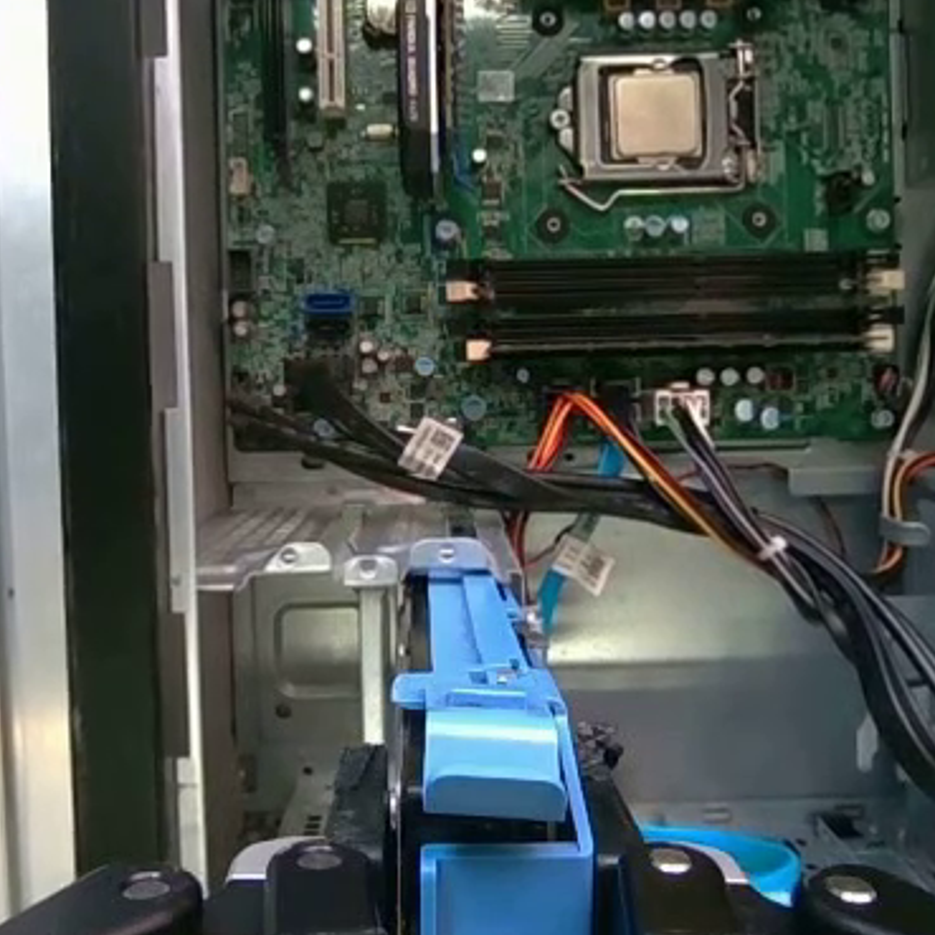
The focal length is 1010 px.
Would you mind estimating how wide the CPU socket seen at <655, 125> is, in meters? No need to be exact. 0.05 m
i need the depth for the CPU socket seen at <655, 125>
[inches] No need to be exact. 14 in
